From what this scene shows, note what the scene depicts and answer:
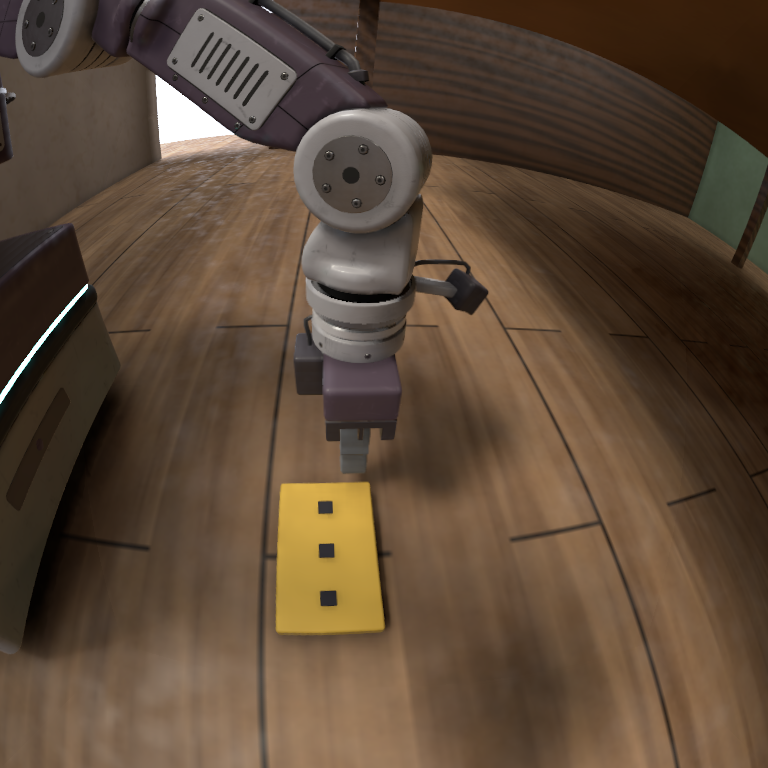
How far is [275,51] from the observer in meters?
0.130

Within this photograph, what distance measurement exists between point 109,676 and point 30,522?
156mm

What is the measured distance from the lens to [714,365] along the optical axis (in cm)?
64.3

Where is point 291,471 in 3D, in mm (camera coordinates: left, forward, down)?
(98, 394, 93)

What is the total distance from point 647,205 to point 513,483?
2927 millimetres

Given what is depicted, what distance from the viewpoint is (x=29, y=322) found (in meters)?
0.248

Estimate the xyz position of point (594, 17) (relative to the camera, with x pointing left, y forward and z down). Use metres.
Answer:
(-0.541, 0.558, -0.942)

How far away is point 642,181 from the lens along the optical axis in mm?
2192

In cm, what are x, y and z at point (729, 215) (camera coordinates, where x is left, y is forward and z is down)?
(-269.3, 193.6, -131.3)

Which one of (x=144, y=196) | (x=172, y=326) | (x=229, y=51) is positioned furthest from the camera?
(x=144, y=196)

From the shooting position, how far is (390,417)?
244 millimetres

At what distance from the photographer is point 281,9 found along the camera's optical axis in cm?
13.6

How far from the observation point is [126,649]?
227 mm

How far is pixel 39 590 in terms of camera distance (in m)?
0.238

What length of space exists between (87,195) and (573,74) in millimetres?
2820

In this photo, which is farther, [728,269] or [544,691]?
[728,269]

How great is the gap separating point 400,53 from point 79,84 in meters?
1.671

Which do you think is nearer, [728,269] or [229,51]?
[229,51]

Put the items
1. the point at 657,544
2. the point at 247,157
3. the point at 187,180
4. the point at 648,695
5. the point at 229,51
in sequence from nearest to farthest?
the point at 229,51, the point at 648,695, the point at 657,544, the point at 187,180, the point at 247,157

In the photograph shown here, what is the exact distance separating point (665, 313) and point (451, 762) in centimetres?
101.1

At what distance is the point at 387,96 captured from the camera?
1.800 m

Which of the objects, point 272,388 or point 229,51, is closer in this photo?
point 229,51

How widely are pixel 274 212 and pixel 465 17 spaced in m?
1.840
